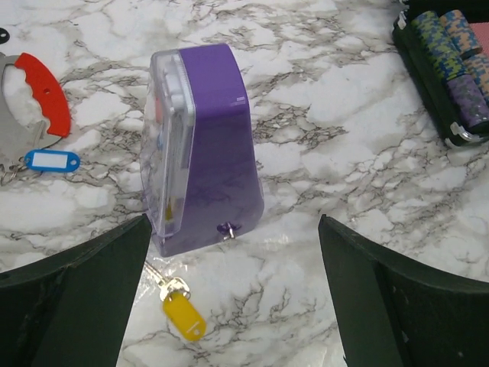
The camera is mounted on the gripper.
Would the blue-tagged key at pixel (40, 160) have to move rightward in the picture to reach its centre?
Yes

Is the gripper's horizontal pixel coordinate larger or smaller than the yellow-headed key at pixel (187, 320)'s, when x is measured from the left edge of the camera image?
Larger

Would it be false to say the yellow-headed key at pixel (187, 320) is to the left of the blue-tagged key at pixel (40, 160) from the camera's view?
Yes

